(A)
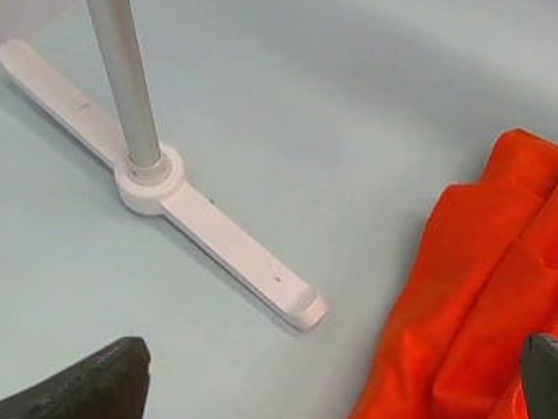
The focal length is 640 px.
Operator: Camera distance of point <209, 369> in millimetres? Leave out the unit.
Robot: 488
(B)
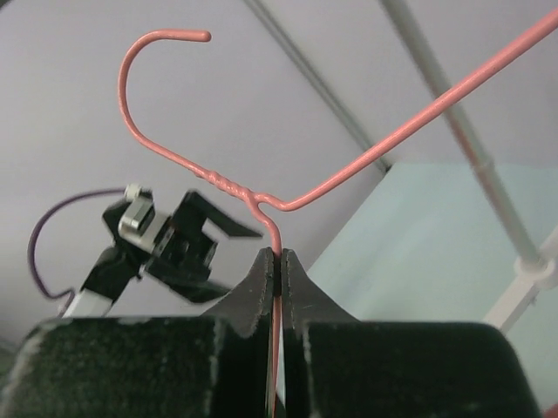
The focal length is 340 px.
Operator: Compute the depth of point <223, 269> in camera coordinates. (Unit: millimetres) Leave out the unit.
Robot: 959
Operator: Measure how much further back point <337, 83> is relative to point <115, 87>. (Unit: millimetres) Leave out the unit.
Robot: 144
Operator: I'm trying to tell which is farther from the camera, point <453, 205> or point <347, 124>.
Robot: point <347, 124>
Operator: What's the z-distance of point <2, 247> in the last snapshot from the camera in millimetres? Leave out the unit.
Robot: 756
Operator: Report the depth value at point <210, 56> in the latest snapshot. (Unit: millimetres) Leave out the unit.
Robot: 866
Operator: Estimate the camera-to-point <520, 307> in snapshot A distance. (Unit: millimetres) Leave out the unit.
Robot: 391
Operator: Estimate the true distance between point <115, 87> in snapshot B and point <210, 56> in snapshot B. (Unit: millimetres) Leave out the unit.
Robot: 244
